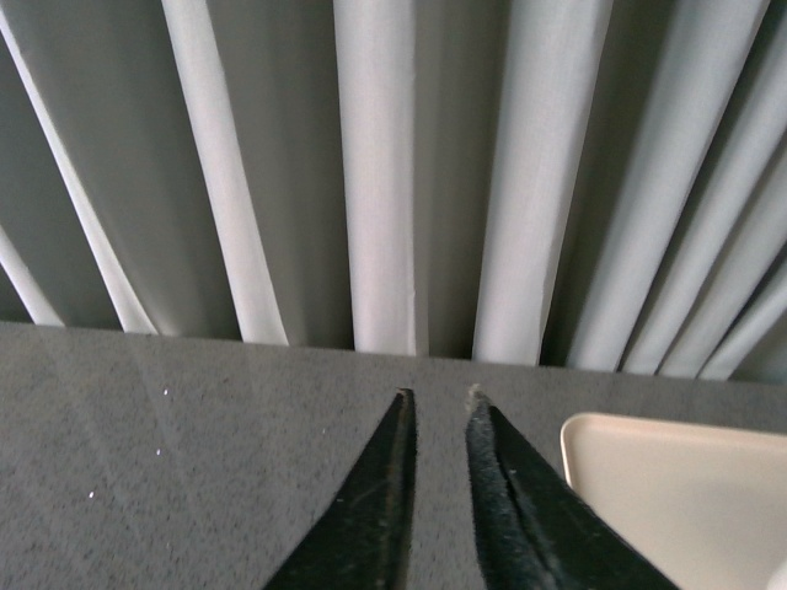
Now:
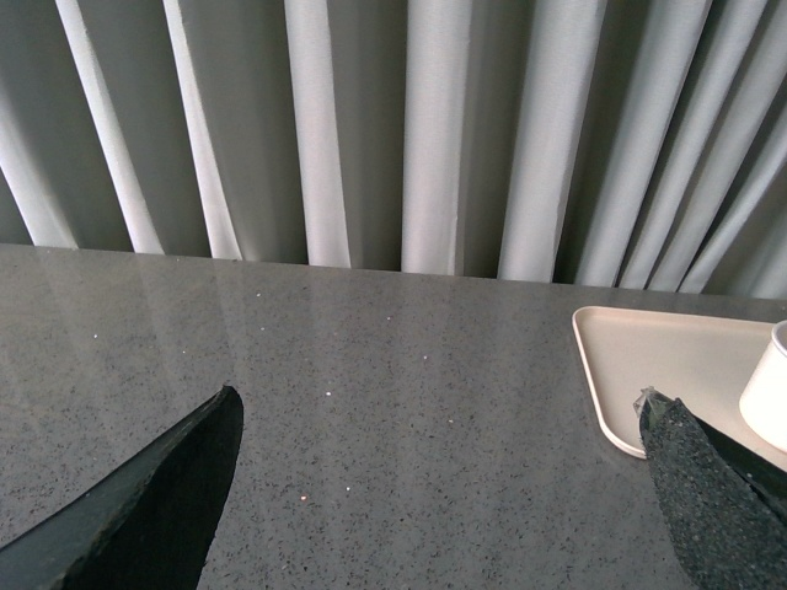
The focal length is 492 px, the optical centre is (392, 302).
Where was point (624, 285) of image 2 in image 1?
[629, 369]
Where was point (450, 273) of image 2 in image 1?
[411, 353]
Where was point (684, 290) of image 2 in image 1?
[706, 376]
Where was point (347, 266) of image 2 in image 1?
[284, 342]
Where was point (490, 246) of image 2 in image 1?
[461, 318]
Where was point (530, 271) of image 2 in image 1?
[511, 351]
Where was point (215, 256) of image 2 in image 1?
[126, 328]
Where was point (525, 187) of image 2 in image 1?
[502, 256]
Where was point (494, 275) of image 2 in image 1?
[468, 354]
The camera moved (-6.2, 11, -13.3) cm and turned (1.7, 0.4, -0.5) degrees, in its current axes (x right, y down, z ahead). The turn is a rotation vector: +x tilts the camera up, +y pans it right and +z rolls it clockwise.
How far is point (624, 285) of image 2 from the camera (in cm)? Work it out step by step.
Match in image 1: (629, 369)
Lens distortion: small
Without the rotation = (629, 369) rotated by (-1.7, -0.4, 0.5) degrees = (625, 386)
Parallax in y = 386 - 285 = 101 px
Pixels from centre = 386 - 302 = 84 px
Depth = (focal length * move down - pixels from centre * move ahead) / parallax = (492 * 11 - 84 * (-13.3)) / 101 = (5412 - (-1117.2)) / 101 = 6529.2 / 101 = 64.6 cm
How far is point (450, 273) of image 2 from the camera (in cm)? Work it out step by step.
Match in image 1: (411, 353)
Lens distortion: small
Without the rotation = (411, 353) rotated by (-1.7, -0.4, 0.5) degrees = (407, 368)
Parallax in y = 368 - 273 = 95 px
Pixels from centre = 368 - 302 = 66 px
Depth = (focal length * move down - pixels from centre * move ahead) / parallax = (492 * 11 - 66 * (-13.3)) / 95 = (5412 - (-877.8)) / 95 = 6289.8 / 95 = 66.2 cm
